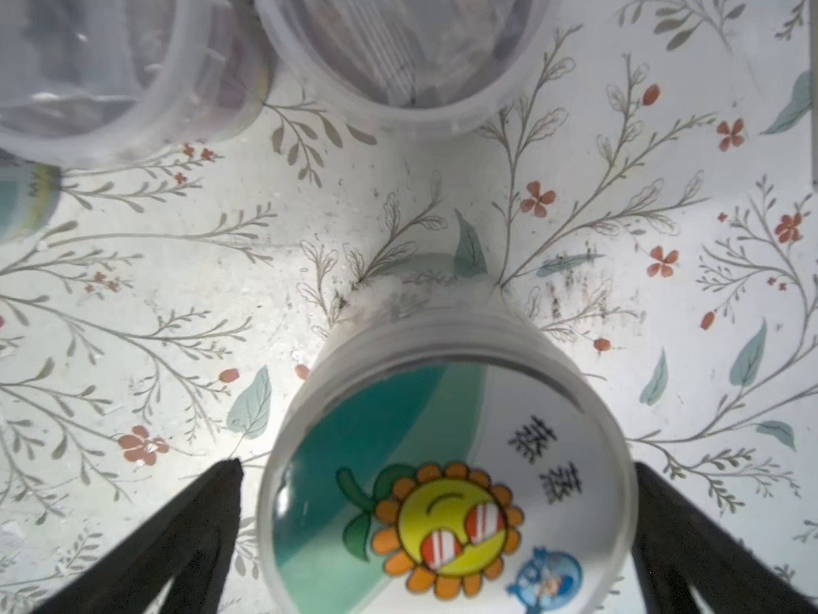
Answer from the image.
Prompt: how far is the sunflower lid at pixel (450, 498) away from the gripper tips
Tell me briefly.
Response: Around 0.020 metres, I'd say.

